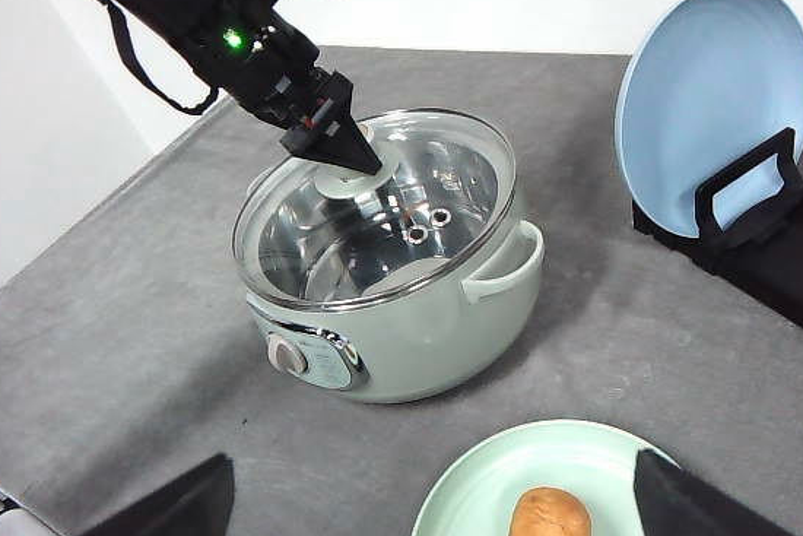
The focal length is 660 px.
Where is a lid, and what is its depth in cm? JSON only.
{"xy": [380, 208], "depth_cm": 60.5}
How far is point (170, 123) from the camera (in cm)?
154.4
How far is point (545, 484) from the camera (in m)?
0.470
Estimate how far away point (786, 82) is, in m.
0.562
